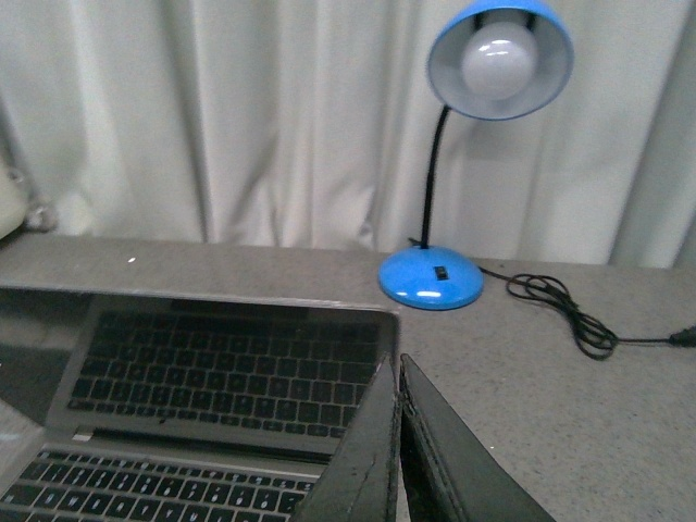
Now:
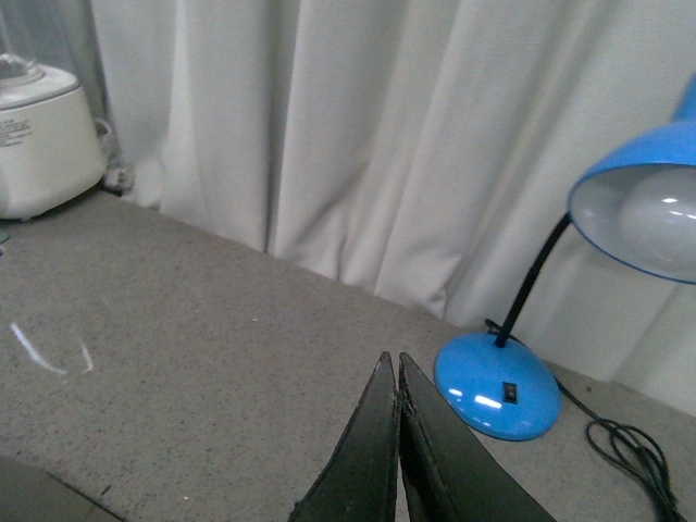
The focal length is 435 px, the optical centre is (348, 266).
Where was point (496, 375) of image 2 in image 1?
[428, 267]
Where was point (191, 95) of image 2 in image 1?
[107, 106]
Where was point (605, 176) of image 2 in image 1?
[445, 48]
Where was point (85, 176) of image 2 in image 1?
[6, 218]
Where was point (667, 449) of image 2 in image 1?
[566, 283]
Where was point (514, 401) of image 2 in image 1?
[446, 278]
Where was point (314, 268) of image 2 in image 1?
[254, 241]
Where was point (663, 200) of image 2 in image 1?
[480, 49]
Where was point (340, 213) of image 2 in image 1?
[265, 185]
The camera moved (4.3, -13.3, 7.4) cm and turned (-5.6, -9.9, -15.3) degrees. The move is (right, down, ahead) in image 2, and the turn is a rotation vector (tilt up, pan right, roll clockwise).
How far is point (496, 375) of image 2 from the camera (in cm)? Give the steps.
Match in image 1: (428, 267)
Lens distortion: small
Without the rotation = (428, 267) rotated by (5.6, 9.9, 15.3) degrees = (511, 256)
Shift in y = 256 - 375 = -119 px
Pixels from centre = 256 - 266 = -10 px
Depth = (focal length × move down - pixels from centre × move ahead) / shift = (435 × (-13.3) - (-10) × 7.4) / (-119) = (-5785.5 - (-74)) / (-119) = -5711.5 / (-119) = 48.0 cm
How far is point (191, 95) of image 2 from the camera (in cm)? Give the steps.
Match in image 1: (107, 106)
Lens distortion: small
Without the rotation = (107, 106) rotated by (5.6, 9.9, 15.3) degrees = (242, 21)
Shift in y = 21 - 95 = -74 px
Pixels from centre = 21 - 266 = -245 px
Depth = (focal length × move down - pixels from centre × move ahead) / shift = (435 × (-13.3) - (-245) × 7.4) / (-74) = (-5785.5 - (-1813)) / (-74) = -3972.5 / (-74) = 53.7 cm
